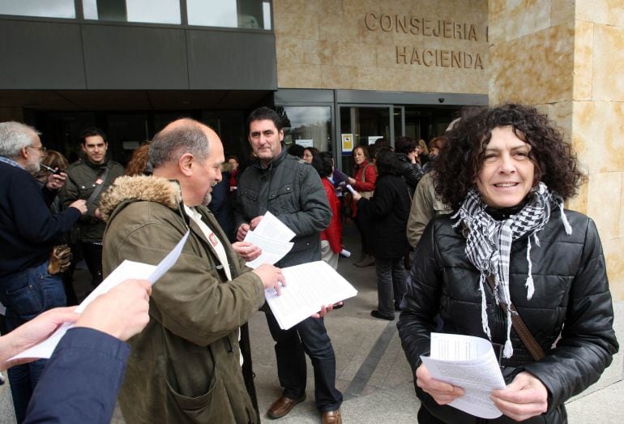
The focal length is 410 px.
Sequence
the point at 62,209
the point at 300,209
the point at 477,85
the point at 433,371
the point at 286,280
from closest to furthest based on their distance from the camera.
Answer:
the point at 433,371
the point at 286,280
the point at 300,209
the point at 62,209
the point at 477,85

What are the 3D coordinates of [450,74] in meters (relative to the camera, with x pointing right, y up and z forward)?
(3.24, 3.23, 9.74)

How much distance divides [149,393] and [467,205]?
1439 mm

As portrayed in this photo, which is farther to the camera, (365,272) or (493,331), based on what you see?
(365,272)

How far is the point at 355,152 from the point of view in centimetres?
719

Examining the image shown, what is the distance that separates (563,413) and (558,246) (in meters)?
0.65

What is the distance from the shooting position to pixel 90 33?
7.18m

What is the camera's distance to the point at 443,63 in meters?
9.62

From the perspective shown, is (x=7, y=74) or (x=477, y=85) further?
(x=477, y=85)

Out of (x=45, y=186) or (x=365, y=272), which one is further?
(x=365, y=272)

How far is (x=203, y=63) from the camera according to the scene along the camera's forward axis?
7.79 m

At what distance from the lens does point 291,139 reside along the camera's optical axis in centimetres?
872

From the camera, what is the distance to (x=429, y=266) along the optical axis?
161cm

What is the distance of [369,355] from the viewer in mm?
3912

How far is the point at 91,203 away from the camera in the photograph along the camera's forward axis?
12.9 ft

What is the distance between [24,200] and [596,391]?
154 inches

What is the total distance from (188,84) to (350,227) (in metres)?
4.80

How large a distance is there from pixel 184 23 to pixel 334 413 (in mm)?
7294

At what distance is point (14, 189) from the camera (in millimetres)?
2480

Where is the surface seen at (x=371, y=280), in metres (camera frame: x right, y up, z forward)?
(0.90, -1.03, 6.30)

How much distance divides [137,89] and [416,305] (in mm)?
7364

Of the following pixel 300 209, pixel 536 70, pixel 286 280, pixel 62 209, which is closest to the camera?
pixel 286 280

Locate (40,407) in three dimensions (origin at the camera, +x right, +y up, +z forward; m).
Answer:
(-0.51, -0.36, 0.77)
